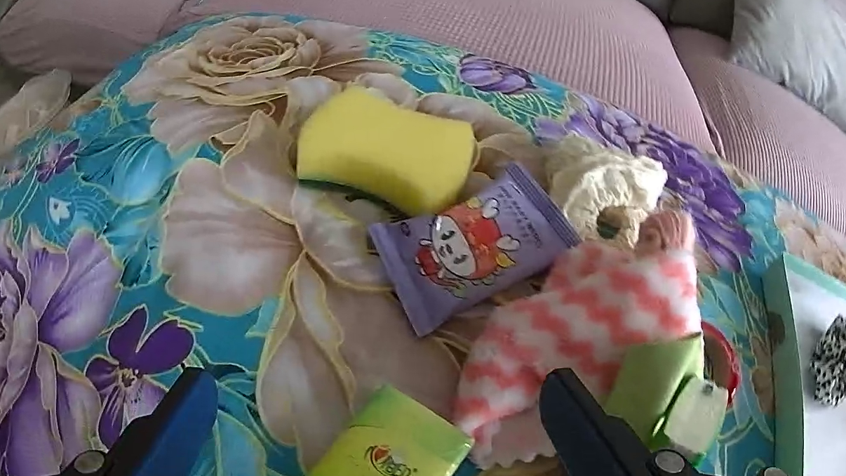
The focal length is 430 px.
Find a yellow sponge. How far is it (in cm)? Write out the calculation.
Pixel: (410, 159)
Edge pixels: (304, 125), (466, 178)
Span in the image = √((466 − 304)² + (178 − 125)²) = 170 px
Physical span ≈ 9.9 cm
Distance from the camera = focal length × physical span / span in the image = 430 × 9.9 / 170 = 25.0 cm
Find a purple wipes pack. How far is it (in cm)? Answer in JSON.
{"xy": [445, 261], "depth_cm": 20.9}
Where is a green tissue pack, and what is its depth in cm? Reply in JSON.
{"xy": [391, 464], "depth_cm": 15.3}
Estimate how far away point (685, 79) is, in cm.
43.1
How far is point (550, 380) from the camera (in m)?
0.104
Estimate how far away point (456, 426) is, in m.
0.171
